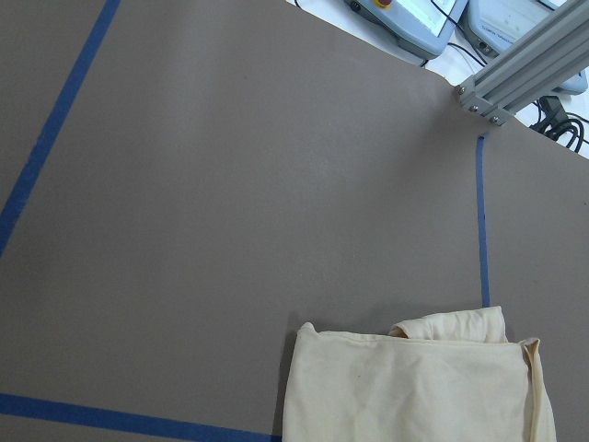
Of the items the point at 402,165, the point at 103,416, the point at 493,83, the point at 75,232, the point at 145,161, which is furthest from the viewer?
the point at 493,83

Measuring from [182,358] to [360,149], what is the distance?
24.7 cm

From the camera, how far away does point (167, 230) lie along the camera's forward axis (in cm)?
30.4

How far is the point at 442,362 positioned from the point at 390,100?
26.5 cm

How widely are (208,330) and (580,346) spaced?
399 millimetres

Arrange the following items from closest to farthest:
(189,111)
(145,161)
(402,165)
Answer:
(145,161), (189,111), (402,165)

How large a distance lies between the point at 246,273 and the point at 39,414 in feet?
0.496

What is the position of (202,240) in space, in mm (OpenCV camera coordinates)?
(-67, 13, 313)

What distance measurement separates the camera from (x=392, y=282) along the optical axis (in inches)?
14.75

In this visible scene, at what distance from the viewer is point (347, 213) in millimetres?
379

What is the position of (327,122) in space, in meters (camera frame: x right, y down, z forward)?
(0.030, -0.096, 0.406)

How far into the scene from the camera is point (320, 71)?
1.395ft

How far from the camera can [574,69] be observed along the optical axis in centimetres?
42.4

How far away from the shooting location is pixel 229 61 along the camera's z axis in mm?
380

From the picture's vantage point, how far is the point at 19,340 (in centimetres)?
24.5

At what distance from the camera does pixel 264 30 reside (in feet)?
1.349

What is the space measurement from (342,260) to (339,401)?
110mm

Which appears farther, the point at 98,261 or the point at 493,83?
the point at 493,83

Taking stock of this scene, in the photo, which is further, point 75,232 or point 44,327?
point 75,232

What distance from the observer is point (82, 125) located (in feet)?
0.996

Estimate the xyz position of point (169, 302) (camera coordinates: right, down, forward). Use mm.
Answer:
(-84, 53, 288)

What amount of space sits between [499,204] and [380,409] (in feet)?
0.894

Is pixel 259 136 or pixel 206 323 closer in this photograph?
pixel 206 323
